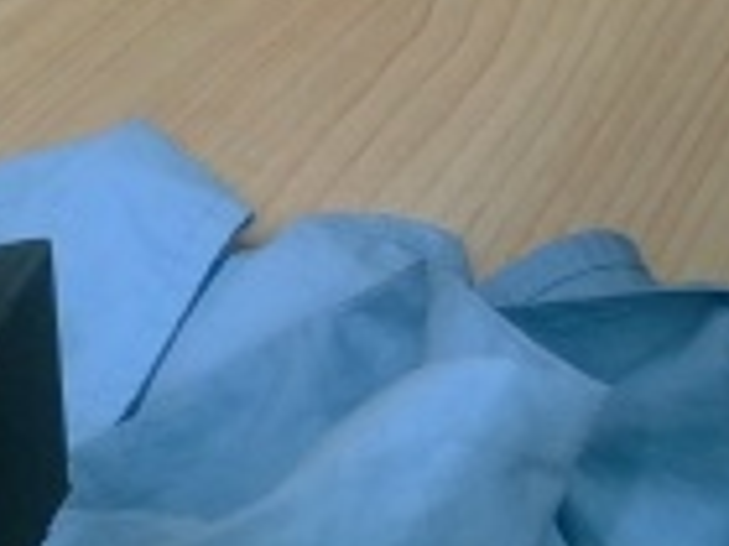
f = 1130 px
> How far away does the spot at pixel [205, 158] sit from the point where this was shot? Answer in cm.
23.9 centimetres
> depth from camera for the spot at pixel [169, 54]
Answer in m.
0.255 metres
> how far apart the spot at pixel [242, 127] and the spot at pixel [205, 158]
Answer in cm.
1.1 centimetres
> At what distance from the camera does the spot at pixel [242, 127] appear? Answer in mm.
244 millimetres
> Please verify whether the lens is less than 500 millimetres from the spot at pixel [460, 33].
Yes
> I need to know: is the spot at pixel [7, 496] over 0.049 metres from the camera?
Yes
